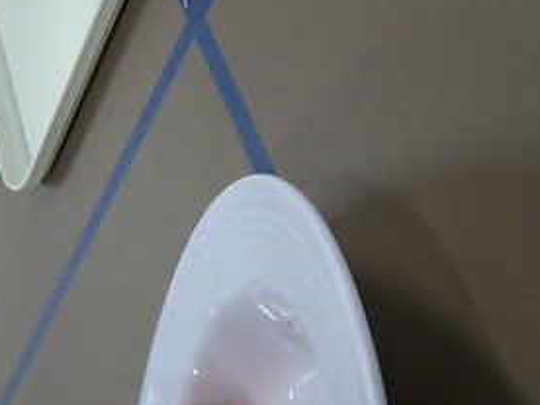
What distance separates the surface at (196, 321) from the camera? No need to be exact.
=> 29 cm
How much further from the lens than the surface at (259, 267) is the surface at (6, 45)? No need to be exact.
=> 30 cm
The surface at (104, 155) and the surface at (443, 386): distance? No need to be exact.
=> 24 cm
